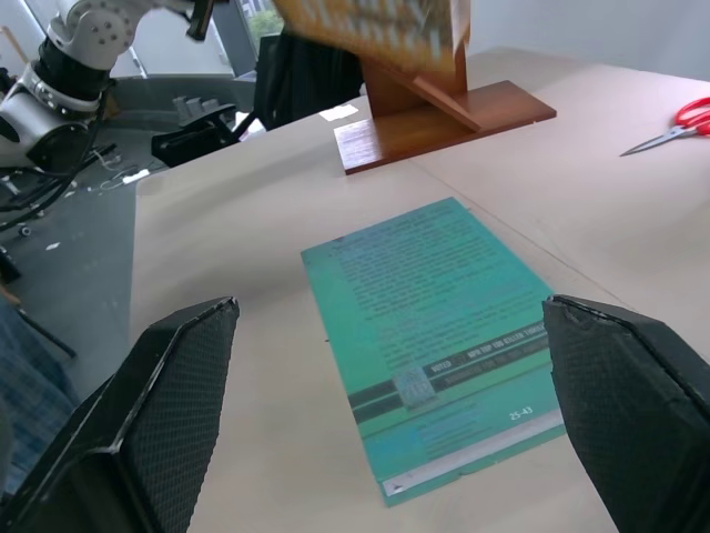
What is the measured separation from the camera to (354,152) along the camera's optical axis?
2.032 feet

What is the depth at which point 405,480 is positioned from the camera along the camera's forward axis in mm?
255

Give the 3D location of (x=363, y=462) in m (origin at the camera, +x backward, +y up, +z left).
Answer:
(-0.276, -0.123, -0.009)

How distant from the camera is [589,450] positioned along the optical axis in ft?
0.262

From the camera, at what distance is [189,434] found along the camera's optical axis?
0.238ft

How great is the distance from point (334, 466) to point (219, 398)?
0.216 metres

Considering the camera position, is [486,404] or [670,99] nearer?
[486,404]

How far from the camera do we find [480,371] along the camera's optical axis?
0.947 ft

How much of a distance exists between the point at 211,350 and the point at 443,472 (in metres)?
0.213

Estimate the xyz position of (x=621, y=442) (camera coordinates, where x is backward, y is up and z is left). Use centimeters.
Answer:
(-7.1, -2.9, -4.5)

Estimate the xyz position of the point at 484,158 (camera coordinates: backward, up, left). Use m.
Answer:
(-0.515, 0.129, -0.159)

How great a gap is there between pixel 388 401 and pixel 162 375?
239mm

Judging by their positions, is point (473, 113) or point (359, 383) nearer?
point (359, 383)

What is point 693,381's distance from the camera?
0.062 m

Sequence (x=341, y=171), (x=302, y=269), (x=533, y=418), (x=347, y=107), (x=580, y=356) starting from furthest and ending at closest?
(x=347, y=107)
(x=341, y=171)
(x=302, y=269)
(x=533, y=418)
(x=580, y=356)

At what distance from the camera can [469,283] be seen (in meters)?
0.351

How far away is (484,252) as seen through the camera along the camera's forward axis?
1.242 feet

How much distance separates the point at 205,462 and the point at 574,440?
71mm

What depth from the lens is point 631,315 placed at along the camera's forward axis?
0.077m

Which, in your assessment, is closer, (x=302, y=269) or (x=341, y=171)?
(x=302, y=269)

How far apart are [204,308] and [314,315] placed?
12.03 inches

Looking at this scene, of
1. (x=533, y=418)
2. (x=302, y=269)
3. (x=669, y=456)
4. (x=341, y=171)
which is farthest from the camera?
(x=341, y=171)
